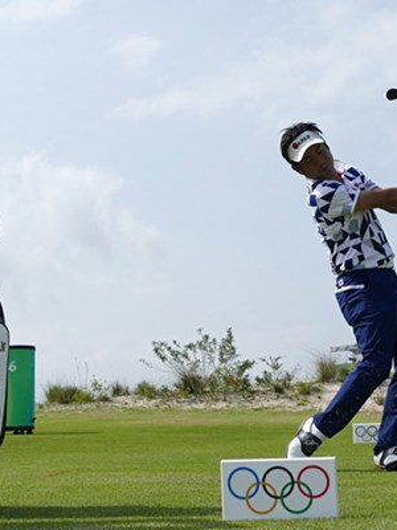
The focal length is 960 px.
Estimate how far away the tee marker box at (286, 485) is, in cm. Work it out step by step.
Opposite edges: (220, 489), (337, 486)
Physical size ≈ 37.3 cm
Size in the image = √((337 - 220)² + (489 - 486)²) = 117 px
Distance from the camera = focal length · physical size / size in the image = 960 · 37.3 / 117 = 306.1 cm
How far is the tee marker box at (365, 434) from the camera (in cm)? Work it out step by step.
Opposite edges: (352, 433), (378, 433)
Physical size ≈ 16.6 cm
Size in the image = 378 - 352 = 26 px
Distance from the camera = focal length · physical size / size in the image = 960 · 16.6 / 26 = 612.9 cm
